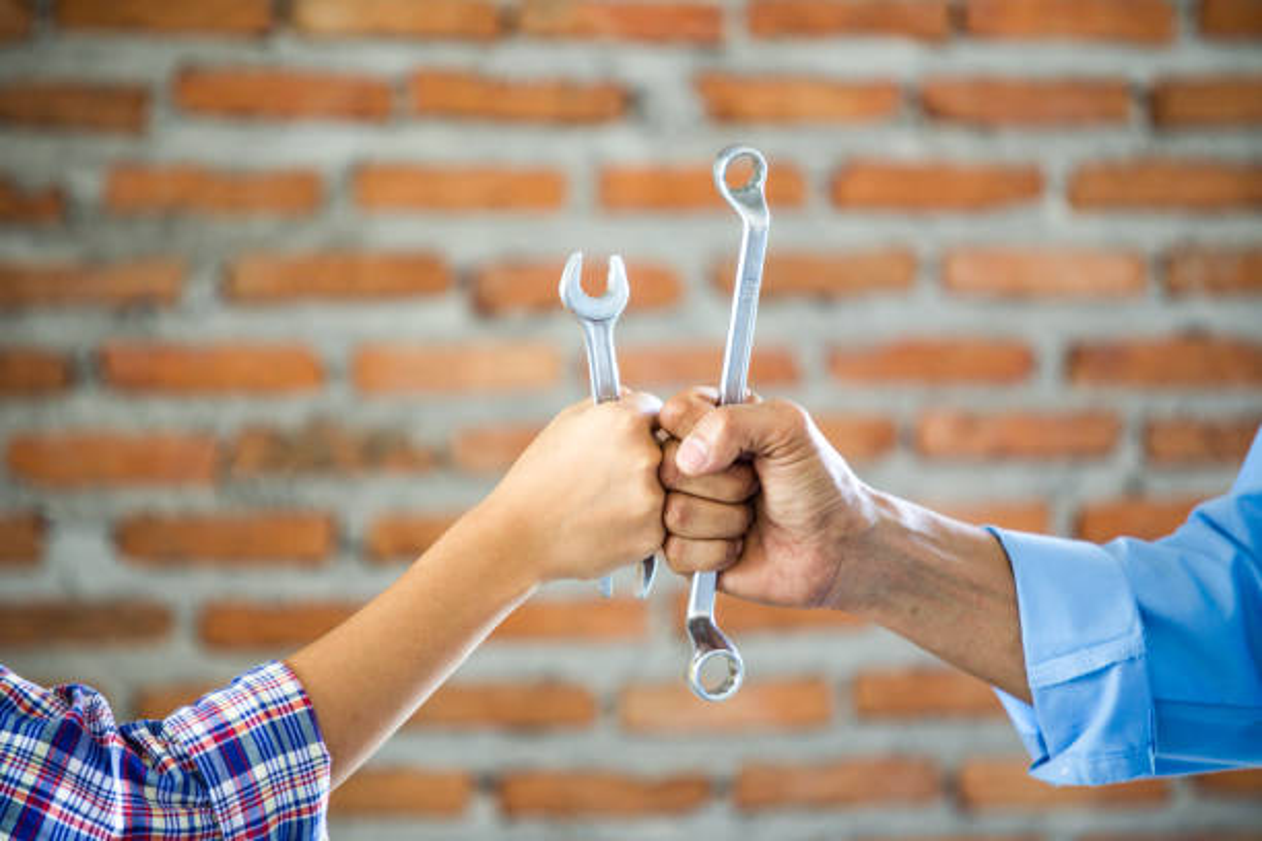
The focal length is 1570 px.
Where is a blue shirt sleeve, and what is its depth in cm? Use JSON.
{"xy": [1145, 644], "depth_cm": 78.9}
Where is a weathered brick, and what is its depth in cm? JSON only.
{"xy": [337, 277], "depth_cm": 102.4}
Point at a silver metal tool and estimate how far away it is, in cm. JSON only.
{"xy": [733, 394], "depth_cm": 79.9}
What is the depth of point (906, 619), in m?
0.832
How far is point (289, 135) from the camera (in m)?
1.021
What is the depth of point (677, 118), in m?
1.032
